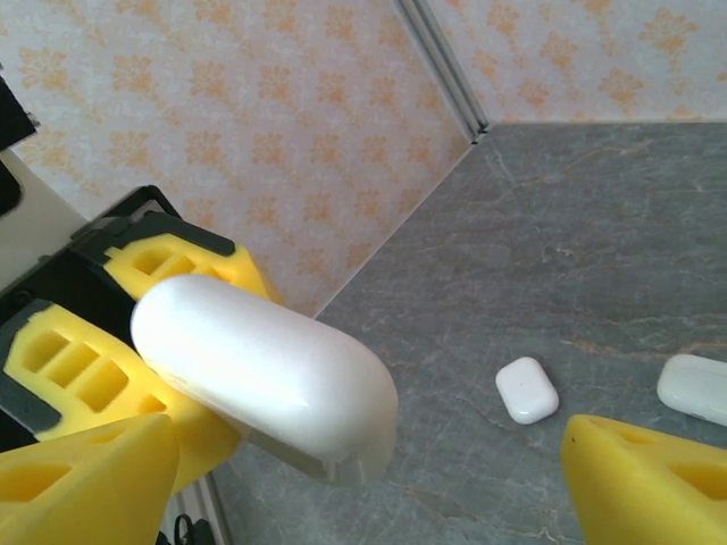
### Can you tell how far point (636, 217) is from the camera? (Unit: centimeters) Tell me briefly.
Estimated at 46.8 centimeters.

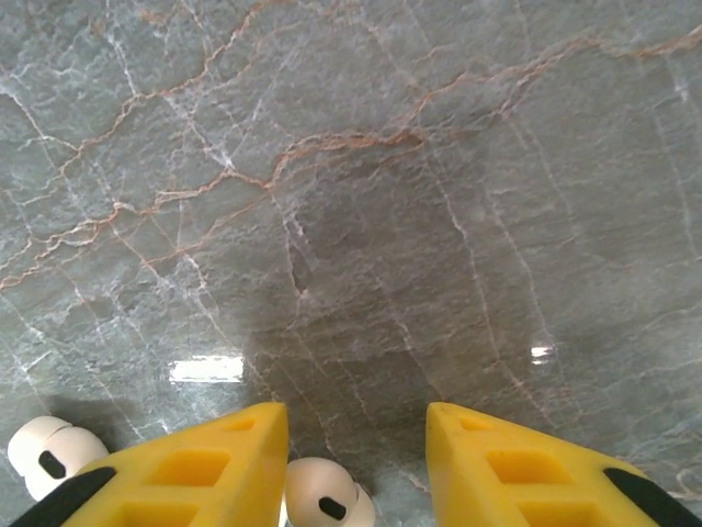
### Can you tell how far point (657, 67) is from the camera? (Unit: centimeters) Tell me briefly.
Estimated at 7.2 centimeters.

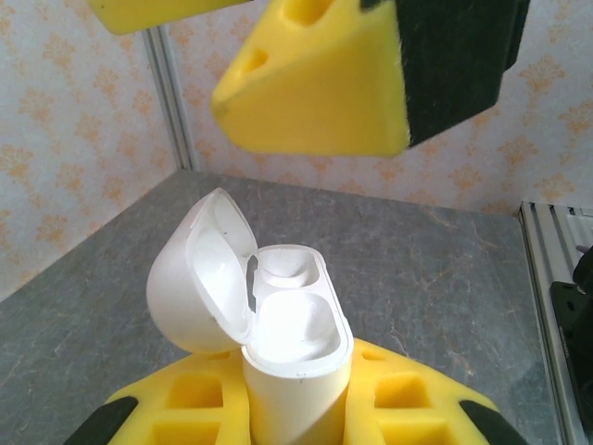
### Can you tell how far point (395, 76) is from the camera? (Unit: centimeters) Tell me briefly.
Estimated at 6.2 centimeters.

